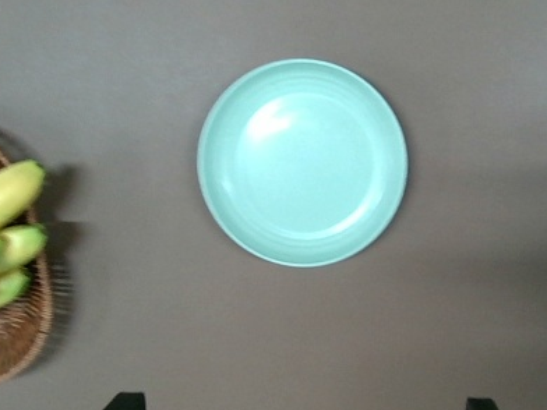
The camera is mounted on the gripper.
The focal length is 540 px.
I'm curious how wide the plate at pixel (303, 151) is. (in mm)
about 199 millimetres

